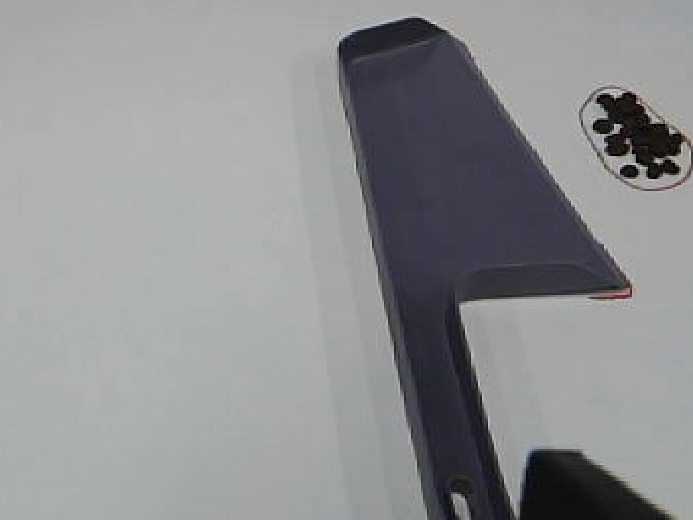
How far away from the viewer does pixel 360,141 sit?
Close to 53.6 centimetres.
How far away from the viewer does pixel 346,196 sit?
Close to 51.3 centimetres.
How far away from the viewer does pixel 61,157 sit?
Close to 52.0 centimetres.
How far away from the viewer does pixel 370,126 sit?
Close to 54.5 centimetres.
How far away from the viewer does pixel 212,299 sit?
Close to 46.3 centimetres.
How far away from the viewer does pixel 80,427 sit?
Close to 41.3 centimetres.
